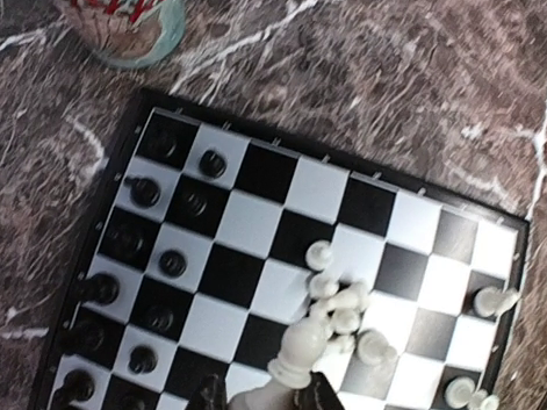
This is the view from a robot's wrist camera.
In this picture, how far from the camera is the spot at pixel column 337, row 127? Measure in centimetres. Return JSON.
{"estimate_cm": 26.1}
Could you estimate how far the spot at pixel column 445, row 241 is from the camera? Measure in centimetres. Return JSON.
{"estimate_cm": 23.7}
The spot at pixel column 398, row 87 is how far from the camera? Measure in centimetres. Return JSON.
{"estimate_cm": 27.1}
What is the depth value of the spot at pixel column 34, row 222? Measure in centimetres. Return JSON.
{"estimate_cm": 23.3}
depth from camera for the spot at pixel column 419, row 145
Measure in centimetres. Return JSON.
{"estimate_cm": 26.4}
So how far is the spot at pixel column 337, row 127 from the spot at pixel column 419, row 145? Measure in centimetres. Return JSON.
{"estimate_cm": 6.1}
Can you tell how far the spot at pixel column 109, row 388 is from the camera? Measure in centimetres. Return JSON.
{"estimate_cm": 20.5}
